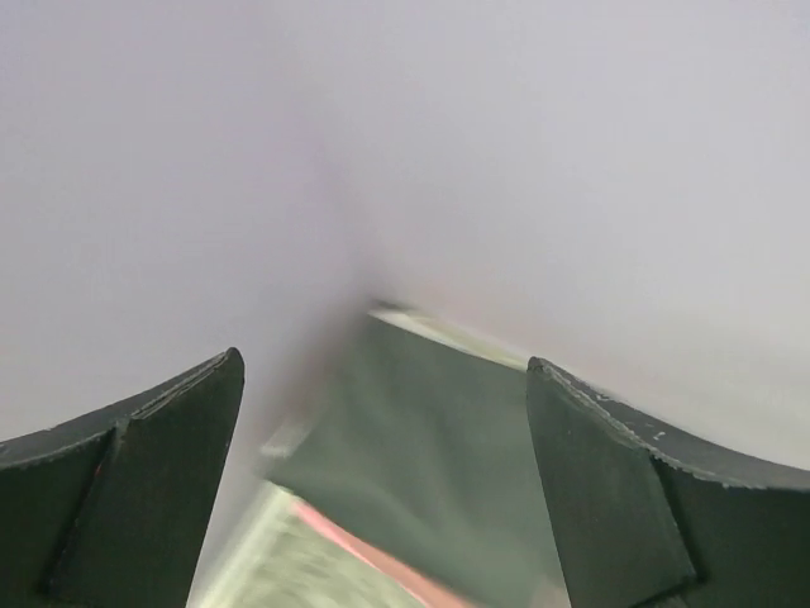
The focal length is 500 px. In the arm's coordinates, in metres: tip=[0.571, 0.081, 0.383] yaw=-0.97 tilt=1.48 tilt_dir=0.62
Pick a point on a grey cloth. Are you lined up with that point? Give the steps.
Grey cloth: pixel (418, 455)
Going straight down, the gripper lands at: (464, 536)
Error right in the image ≈ -0.037 m
Error up in the image ≈ 0.068 m
Image right, in the arm's axes = (cos(yaw), sin(yaw)) = (cos(-0.97), sin(-0.97)) = (0.565, -0.825)
Image up, in the arm's axes = (-sin(yaw), cos(yaw)) = (0.825, 0.565)
Move = error right × image right + error up × image up = -0.037 × (0.565, -0.825) + 0.068 × (0.825, 0.565) = (0.035, 0.069) m
Goal = tip + move = (0.571, 0.081) + (0.035, 0.069) = (0.606, 0.150) m
Distance to move = √(0.035² + 0.069²) = 0.077 m
Lined up (within 0.02 m)? 0.077 ≥ 0.02, so no
